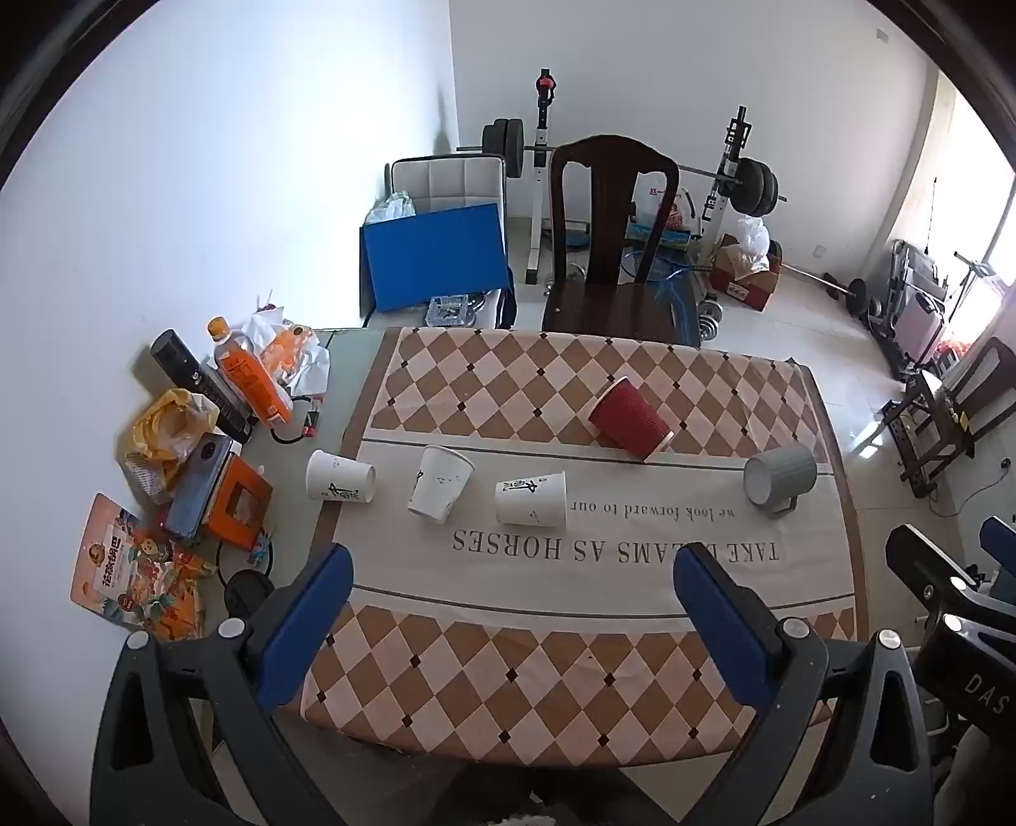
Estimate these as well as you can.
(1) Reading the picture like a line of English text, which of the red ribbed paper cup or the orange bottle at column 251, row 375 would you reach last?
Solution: The red ribbed paper cup.
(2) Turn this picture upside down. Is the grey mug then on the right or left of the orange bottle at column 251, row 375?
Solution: Left.
